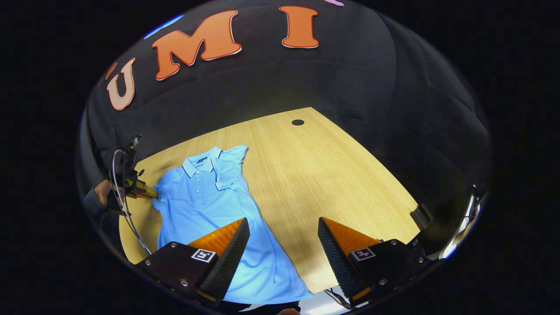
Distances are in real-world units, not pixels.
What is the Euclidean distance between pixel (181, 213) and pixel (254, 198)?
22 cm

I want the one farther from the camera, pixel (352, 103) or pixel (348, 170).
pixel (352, 103)

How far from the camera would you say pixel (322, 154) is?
39 cm

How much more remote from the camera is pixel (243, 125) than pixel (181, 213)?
32 cm

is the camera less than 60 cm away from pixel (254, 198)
yep

